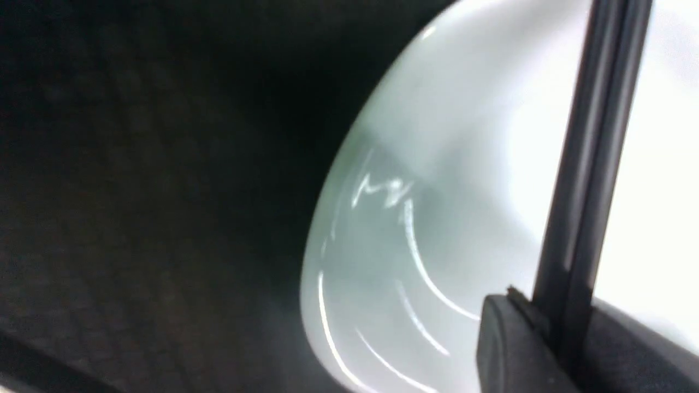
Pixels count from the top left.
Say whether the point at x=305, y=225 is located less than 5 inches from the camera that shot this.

No.

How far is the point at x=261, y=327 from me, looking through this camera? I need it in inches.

7.0 inches.

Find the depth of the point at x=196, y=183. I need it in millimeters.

155 millimeters.

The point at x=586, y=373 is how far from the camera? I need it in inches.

3.9 inches.

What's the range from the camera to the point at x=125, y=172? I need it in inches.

6.1 inches.

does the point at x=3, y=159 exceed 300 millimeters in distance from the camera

No.

